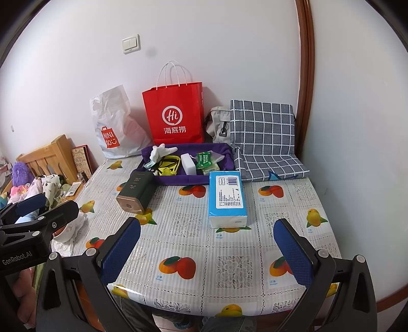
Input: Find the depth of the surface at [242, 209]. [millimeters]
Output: 350 millimeters
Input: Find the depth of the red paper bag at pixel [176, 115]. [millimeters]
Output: 593 millimeters
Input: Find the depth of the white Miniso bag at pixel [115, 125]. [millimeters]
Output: 529 millimeters
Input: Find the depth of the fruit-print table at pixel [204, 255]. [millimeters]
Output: 322 millimeters
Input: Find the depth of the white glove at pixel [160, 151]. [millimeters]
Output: 540 millimeters
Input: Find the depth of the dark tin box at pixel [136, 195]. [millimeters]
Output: 392 millimeters
